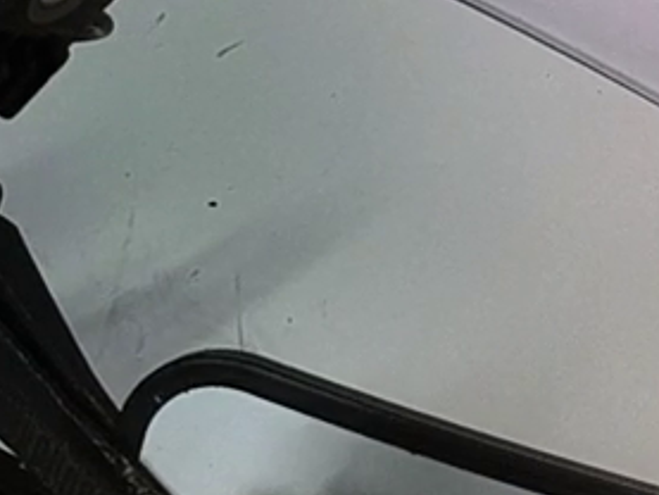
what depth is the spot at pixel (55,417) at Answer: 0.138 metres
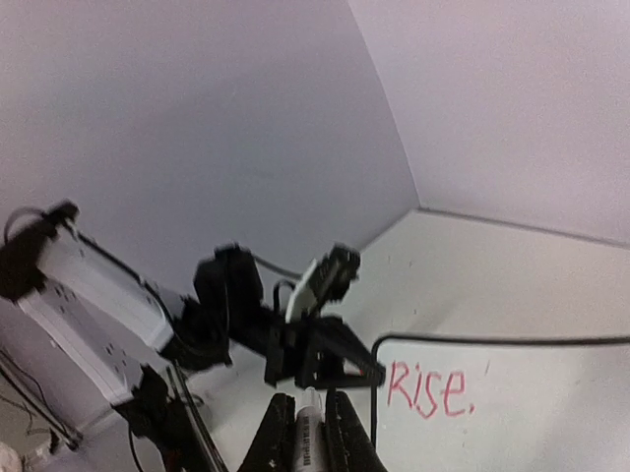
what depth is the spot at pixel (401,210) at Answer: 0.887 metres
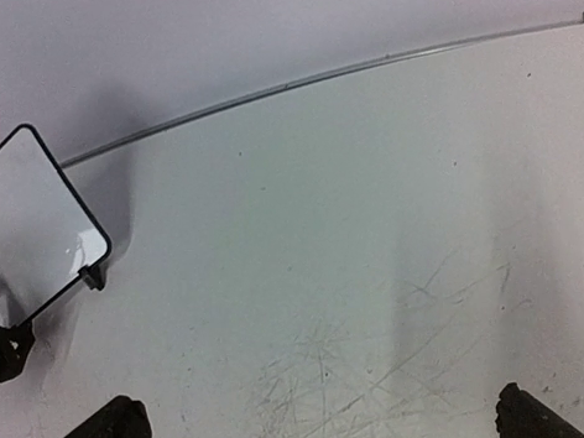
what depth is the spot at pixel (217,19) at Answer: 0.527 metres
